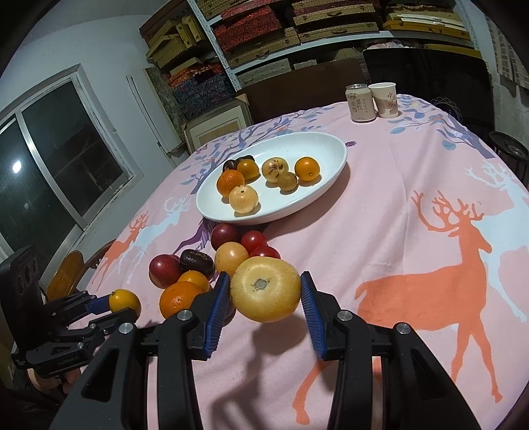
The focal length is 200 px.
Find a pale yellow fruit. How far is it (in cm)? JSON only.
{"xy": [265, 287], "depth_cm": 10.9}
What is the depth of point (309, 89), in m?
1.102
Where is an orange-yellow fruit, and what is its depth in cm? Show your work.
Position in the image: (230, 178)
Endpoints: (218, 190), (241, 172)
Size in the image = sqrt((241 - 218)**2 + (190 - 172)**2) = 29 px
Physical size ~ 4.6 cm
Depth = focal length * physical size / size in the image = 200 * 4.6 / 29 = 31.7 cm
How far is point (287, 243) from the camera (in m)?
0.230
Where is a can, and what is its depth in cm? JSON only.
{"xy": [359, 96], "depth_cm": 36.0}
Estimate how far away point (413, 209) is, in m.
0.170
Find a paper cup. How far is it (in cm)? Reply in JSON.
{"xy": [384, 91], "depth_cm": 33.1}
